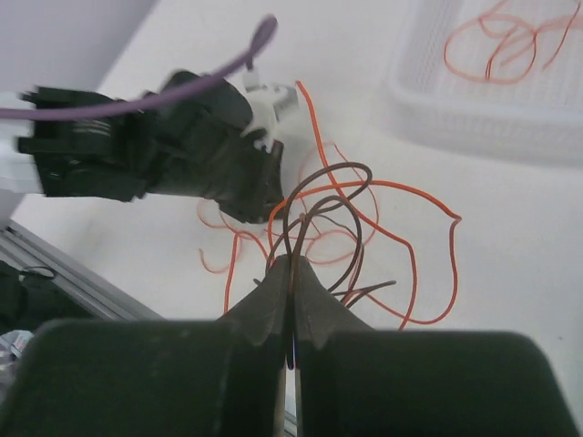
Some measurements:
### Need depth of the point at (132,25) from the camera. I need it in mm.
887 millimetres.

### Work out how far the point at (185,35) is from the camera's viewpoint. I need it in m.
0.72 metres.

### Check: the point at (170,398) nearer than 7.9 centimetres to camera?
Yes.

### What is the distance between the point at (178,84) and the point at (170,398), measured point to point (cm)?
28 centimetres.

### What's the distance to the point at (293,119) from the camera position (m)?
0.56 metres.

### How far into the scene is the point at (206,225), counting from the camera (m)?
0.53 metres.

